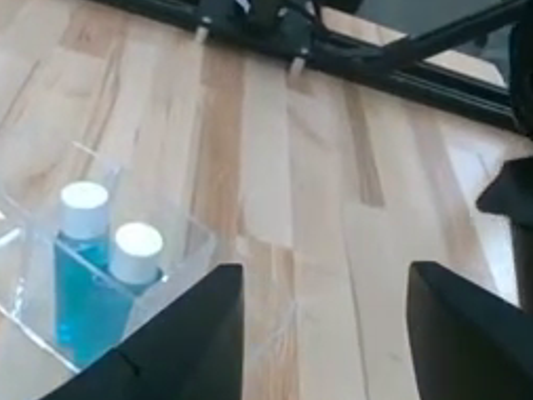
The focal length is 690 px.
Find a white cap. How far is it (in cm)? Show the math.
Pixel: (137, 243)
Endpoints: (136, 224), (136, 285)
Span in pixels = 285 - 224 = 61 px
Physical span ≈ 2.9 cm
Depth = focal length × physical span / span in pixels = 690 × 2.9 / 61 = 32.8 cm
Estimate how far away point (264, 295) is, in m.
0.459
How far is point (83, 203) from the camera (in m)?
0.337
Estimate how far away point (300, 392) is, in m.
0.408
